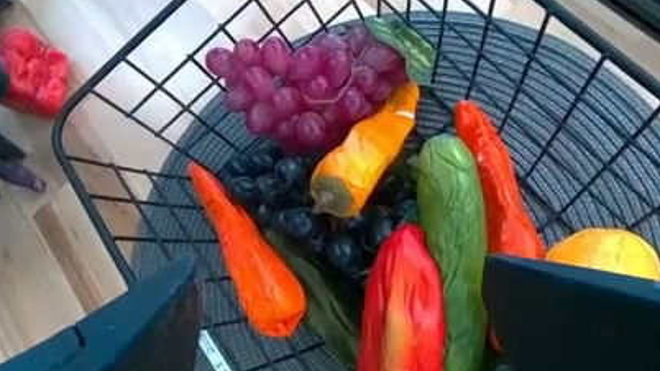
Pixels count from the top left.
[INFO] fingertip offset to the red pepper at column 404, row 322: right 4.4 centimetres; down 9.7 centimetres; forward 12.3 centimetres
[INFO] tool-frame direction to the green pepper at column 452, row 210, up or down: down
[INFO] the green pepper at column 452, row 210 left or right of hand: right
